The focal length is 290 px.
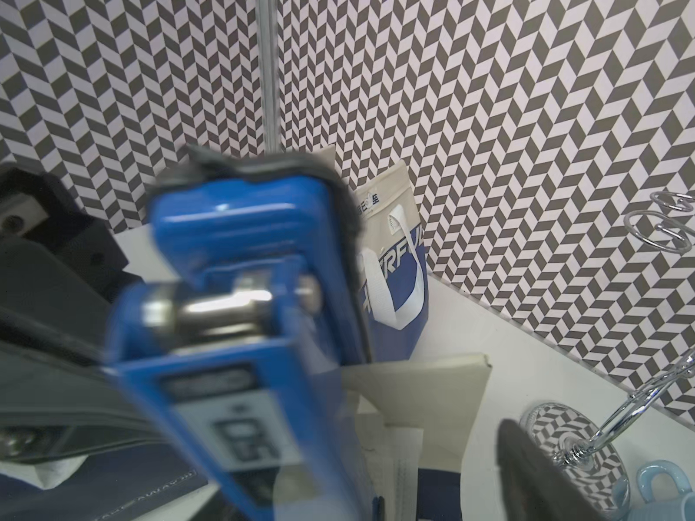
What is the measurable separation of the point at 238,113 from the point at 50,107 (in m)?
0.323

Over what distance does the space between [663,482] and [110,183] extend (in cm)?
102.8

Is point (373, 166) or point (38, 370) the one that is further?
point (373, 166)

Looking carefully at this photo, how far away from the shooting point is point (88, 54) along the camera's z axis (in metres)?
0.504

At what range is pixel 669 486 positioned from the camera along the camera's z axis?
1.167 feet

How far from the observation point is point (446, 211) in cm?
57.2

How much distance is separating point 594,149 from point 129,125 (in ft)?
2.578

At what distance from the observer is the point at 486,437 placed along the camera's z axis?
1.345ft

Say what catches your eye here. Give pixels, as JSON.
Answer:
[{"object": "blue stapler", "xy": [244, 361]}]

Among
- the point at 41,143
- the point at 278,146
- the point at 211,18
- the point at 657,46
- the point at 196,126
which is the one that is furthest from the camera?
the point at 278,146

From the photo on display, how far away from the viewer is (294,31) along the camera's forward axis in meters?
0.626

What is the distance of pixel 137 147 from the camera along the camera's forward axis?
611 mm

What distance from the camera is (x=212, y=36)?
0.615m

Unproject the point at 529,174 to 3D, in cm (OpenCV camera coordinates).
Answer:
(29.9, -13.1, 46.0)

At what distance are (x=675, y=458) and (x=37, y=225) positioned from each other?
79.0cm

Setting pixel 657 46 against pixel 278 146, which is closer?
pixel 657 46

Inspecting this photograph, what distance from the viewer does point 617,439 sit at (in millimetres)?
433

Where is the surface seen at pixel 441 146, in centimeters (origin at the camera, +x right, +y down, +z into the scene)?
(17.7, -19.4, 53.0)
